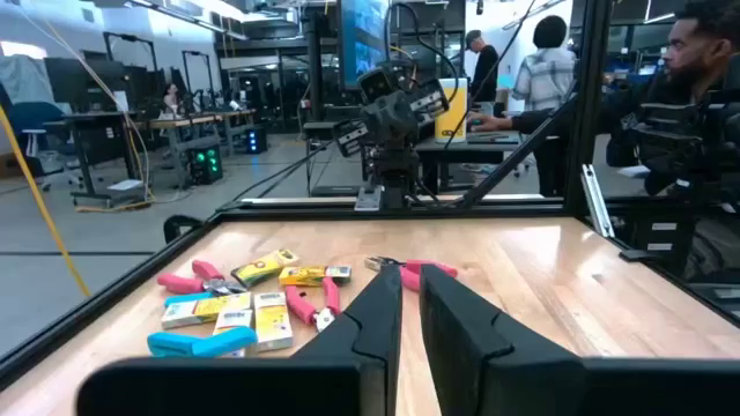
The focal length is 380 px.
Q: Along the viewing direction, how far away is the surface at (28, 273)? Tell me briefly.
A: Estimated at 2.5 m.
Q: Depth to the surface at (58, 135), please. Tell me briefly.
A: Estimated at 4.4 m.
Q: Where along the depth axis is the surface at (71, 286), counting from the camera? Answer in a sentence.
A: The surface at (71, 286) sits about 2.4 m away.
Q: Report the depth value at the surface at (204, 111). Tell me briefly.
A: About 5.0 m from the camera.
